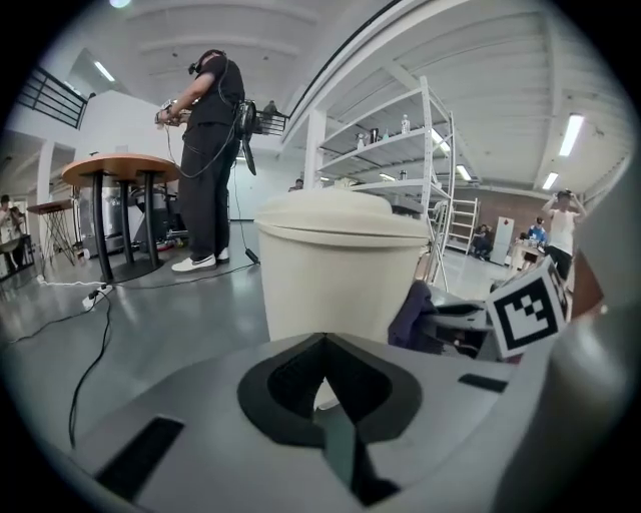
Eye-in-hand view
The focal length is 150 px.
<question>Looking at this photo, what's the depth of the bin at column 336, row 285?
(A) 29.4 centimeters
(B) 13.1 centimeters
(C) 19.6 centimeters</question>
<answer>B</answer>
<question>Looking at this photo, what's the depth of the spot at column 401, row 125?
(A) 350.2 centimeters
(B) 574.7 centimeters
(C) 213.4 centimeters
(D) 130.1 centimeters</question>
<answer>D</answer>
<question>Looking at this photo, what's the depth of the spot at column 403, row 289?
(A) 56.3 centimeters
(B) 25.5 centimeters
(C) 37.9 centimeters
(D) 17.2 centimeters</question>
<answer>D</answer>
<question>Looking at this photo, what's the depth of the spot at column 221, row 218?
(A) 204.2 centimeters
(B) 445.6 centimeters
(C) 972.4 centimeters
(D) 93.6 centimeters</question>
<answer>D</answer>
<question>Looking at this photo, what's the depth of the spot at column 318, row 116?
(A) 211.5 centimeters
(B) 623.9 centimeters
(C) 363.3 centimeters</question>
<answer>A</answer>
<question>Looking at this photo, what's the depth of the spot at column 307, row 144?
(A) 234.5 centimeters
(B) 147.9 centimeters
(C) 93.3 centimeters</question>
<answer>A</answer>
